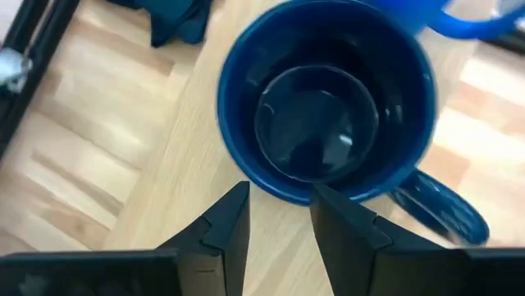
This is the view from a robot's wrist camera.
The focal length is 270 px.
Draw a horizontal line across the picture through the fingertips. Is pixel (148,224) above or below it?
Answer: below
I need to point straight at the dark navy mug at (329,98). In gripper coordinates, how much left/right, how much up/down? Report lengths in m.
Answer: right 0.039 / up 0.021
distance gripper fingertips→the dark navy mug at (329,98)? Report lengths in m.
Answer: 0.110
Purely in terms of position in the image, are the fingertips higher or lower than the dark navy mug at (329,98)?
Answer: lower
